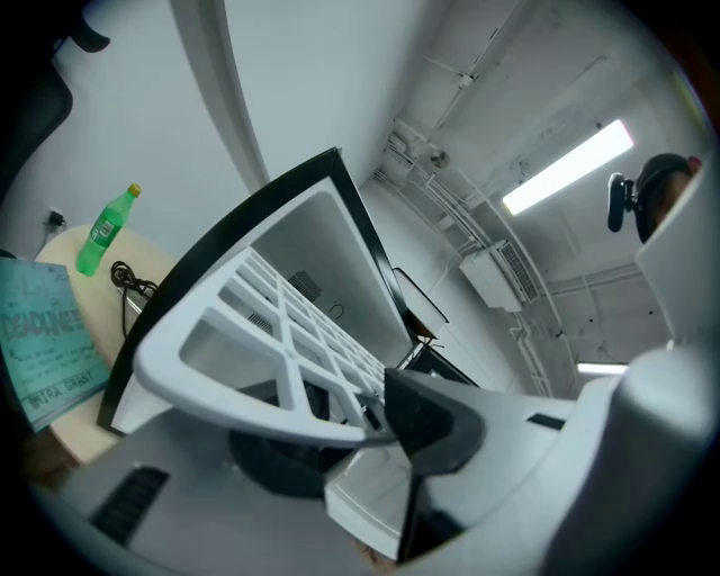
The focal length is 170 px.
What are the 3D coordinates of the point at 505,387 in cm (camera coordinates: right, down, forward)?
(253.9, 177.5, 213.8)

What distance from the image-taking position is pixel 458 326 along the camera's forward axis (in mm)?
2112

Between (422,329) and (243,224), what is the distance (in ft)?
1.077

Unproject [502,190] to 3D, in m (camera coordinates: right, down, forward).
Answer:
(1.454, -0.970, 1.290)

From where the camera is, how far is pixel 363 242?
19.2 centimetres

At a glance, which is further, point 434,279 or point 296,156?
point 434,279

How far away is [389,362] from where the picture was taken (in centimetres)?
36.7

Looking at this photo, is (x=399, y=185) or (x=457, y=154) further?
(x=399, y=185)

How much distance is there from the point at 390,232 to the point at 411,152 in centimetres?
100.0

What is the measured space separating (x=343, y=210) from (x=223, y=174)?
1294mm

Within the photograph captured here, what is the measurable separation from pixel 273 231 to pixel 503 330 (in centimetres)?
329.6

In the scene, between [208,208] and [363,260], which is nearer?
[363,260]

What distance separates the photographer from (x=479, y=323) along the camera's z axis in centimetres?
217.8

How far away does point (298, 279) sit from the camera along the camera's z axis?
371 millimetres

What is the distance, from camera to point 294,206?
5.28 inches

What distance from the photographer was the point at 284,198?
12.4 centimetres

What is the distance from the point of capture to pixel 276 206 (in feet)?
0.404
